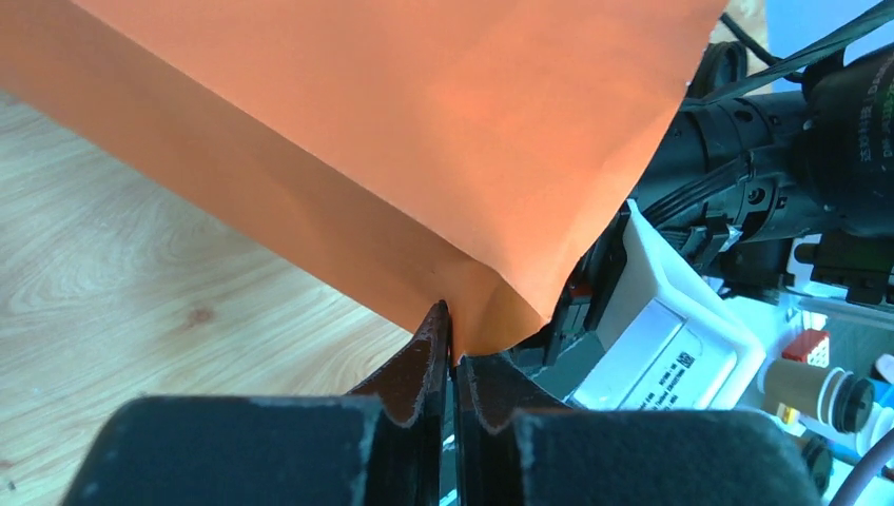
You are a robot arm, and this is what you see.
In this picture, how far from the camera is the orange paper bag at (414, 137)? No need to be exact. 5 inches
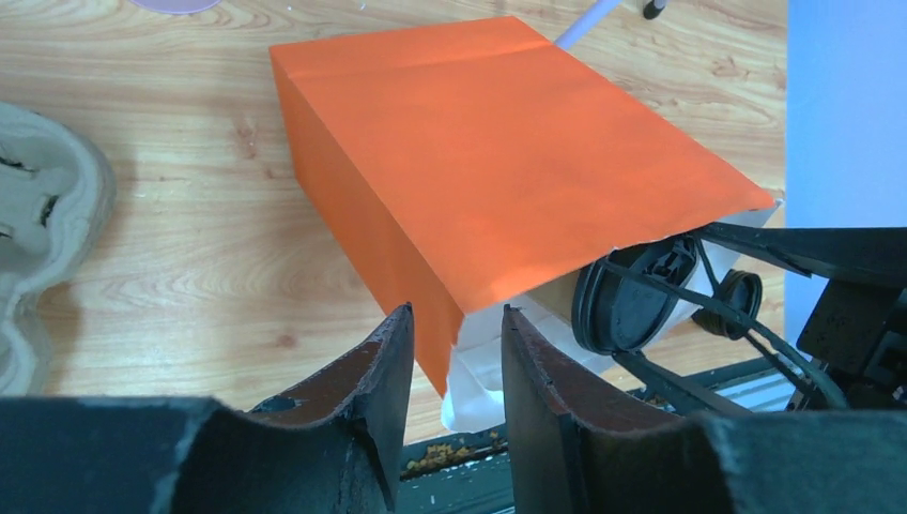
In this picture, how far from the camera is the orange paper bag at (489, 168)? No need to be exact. 9 inches
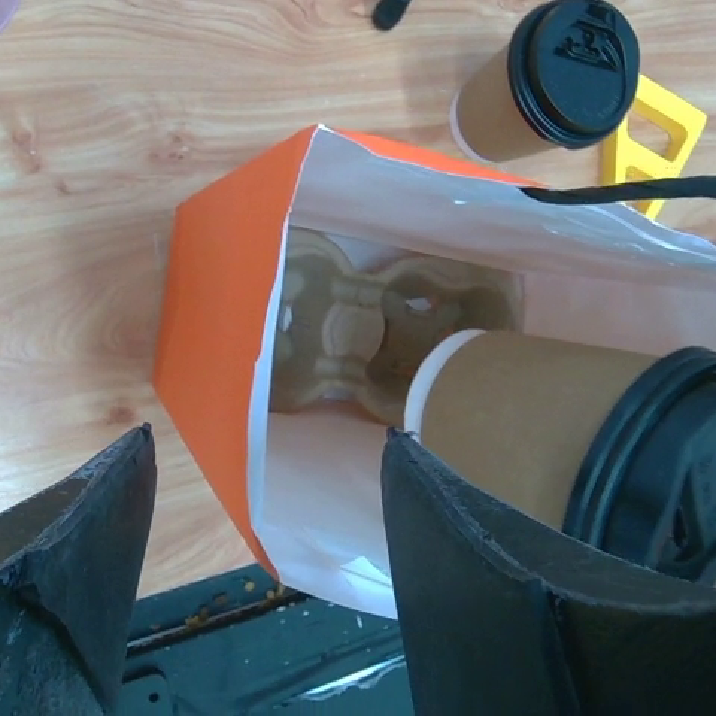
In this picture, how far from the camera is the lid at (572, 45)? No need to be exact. 15 inches
